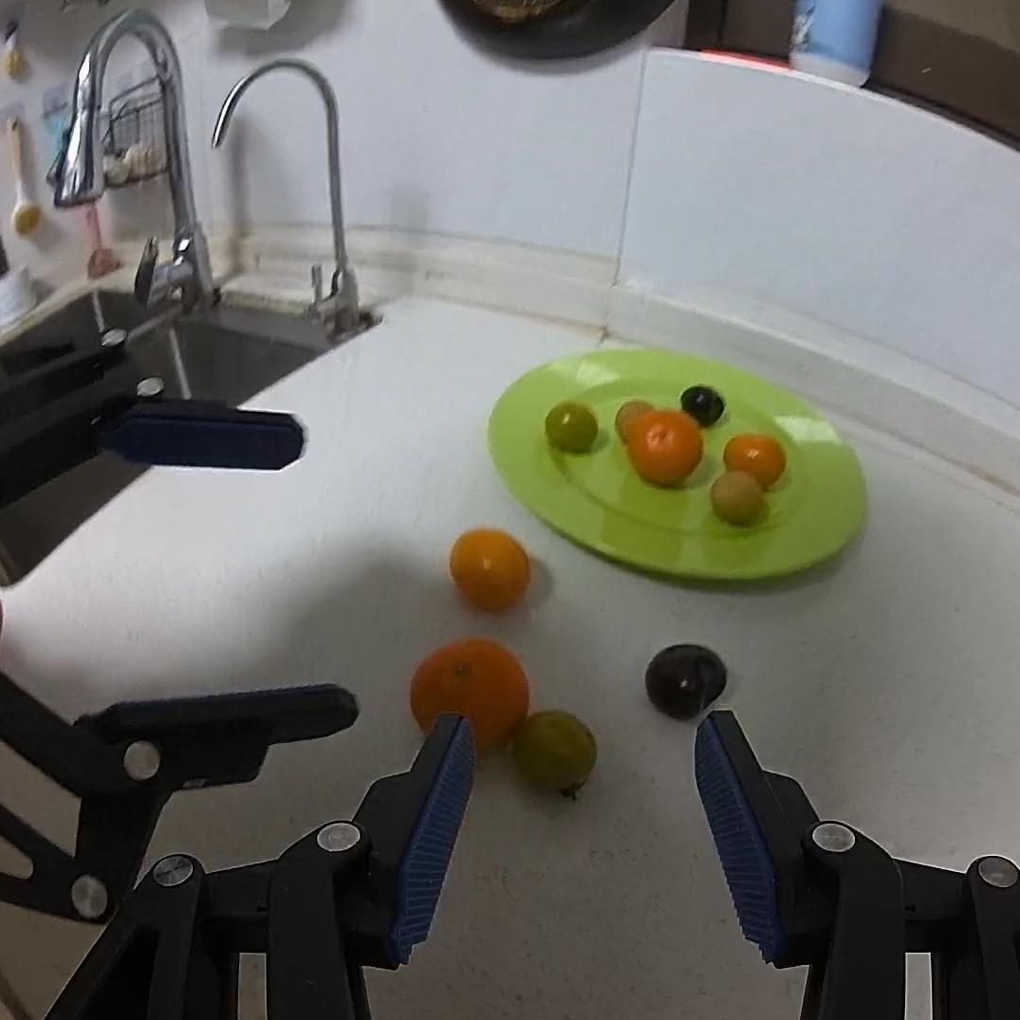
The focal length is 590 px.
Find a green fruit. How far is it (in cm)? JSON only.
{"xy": [555, 749], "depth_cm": 18.2}
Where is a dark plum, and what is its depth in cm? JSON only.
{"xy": [686, 679], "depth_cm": 20.5}
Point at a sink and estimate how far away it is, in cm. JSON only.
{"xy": [131, 361], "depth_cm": 12.3}
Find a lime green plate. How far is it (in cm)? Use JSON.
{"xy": [822, 505], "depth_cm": 29.7}
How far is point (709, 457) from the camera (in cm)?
33.4
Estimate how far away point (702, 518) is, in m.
0.295
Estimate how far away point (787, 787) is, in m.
0.092
